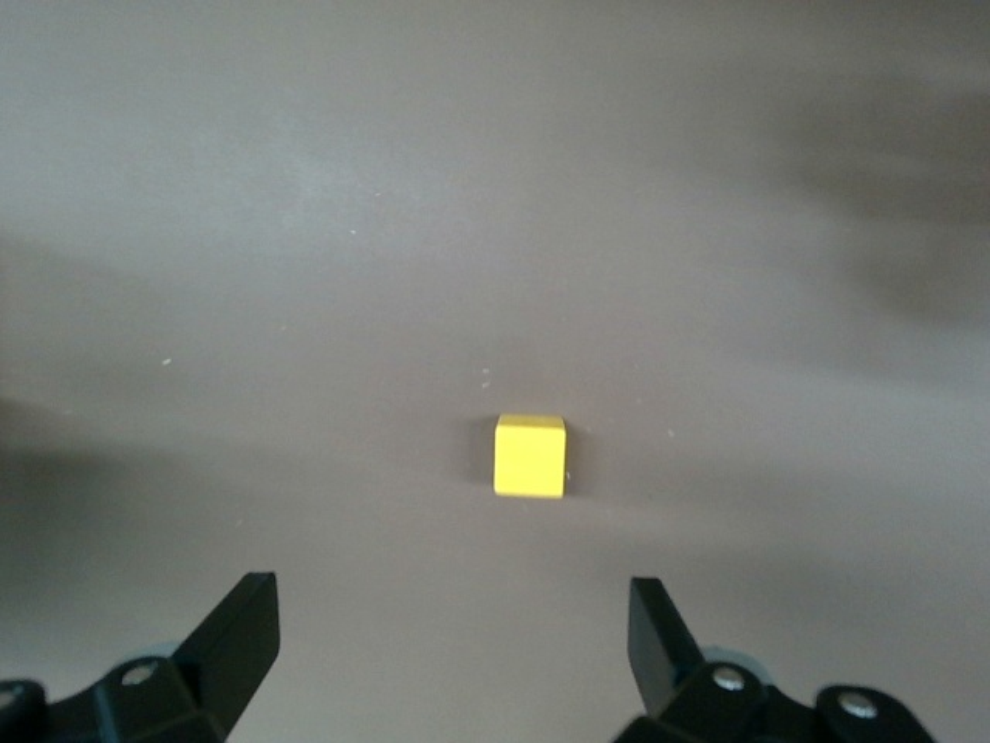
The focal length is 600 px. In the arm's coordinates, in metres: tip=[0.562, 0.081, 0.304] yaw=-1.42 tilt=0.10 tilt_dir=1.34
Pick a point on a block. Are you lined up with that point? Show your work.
Block: pixel (531, 441)
Going straight down, the gripper lands at: (516, 429)
Gap right in the image ≈ 0.010 m
Gap up in the image ≈ -0.010 m
Image right, in the arm's axes = (cos(yaw), sin(yaw)) = (cos(-1.42), sin(-1.42)) = (0.150, -0.989)
Image up, in the arm's axes = (-sin(yaw), cos(yaw)) = (0.989, 0.150)
Move = gap right * image right + gap up * image up = 0.010 * (0.150, -0.989) + (-0.010) * (0.989, 0.150) = (-0.008, -0.011) m
Target = tip + move = (0.562, 0.081) + (-0.008, -0.011) = (0.554, 0.070) m
Length of the move = sqrt((-0.008)^2 + (-0.011)^2) = 0.014 m
Lined up (within 0.02 m)? 0.014 < 0.02, so yes
